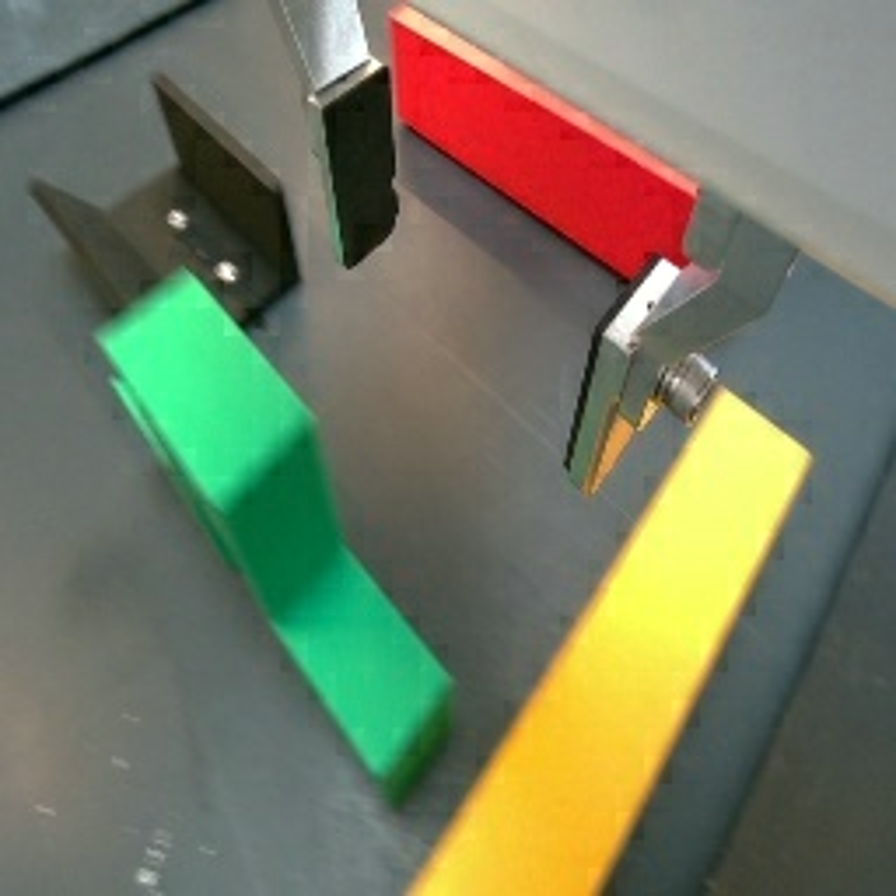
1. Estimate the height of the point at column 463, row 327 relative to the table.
It's 0 millimeters up.
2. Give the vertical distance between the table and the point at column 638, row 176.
It's 49 millimeters up.
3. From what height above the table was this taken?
The camera is at 212 millimeters.
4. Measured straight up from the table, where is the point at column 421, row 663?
It's 45 millimeters up.
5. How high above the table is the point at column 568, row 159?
It's 38 millimeters up.
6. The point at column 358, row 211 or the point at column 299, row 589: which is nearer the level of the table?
The point at column 299, row 589 is lower.
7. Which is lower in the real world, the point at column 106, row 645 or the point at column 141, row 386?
It's the point at column 106, row 645.
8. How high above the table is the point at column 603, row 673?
Its height is 37 millimeters.
